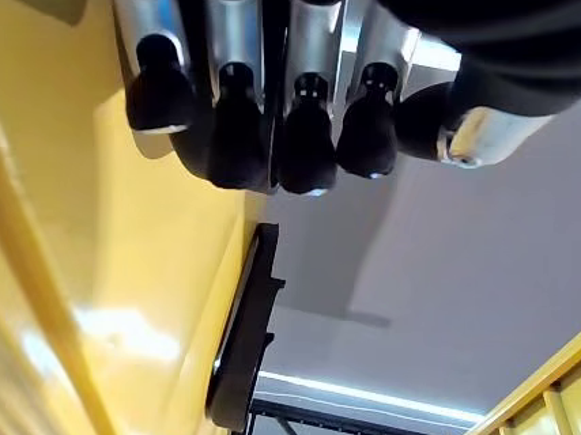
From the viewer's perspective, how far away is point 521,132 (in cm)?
9.2

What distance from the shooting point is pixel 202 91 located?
0.11 m

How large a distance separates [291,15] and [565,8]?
0.184ft

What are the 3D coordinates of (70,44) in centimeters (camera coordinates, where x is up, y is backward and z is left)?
(4.9, -12.2, 6.3)

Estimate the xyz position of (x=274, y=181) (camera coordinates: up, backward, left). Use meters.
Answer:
(0.010, -0.125, 0.005)

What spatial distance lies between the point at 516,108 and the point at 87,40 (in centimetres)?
11.9

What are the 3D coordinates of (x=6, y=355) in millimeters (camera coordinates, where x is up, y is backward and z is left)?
(-45, -133, 92)

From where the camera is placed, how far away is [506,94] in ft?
0.27

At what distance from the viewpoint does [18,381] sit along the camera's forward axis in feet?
0.47

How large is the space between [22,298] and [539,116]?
0.478 feet

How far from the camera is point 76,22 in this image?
0.12 metres

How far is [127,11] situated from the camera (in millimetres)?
88

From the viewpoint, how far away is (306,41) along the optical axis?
10.1 centimetres

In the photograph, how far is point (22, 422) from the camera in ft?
0.52

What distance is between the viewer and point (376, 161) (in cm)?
10.9

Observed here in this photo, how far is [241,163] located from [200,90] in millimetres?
21

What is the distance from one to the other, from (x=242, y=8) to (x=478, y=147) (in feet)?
0.20

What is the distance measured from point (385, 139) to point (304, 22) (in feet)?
0.11

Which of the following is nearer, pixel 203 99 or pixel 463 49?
pixel 463 49
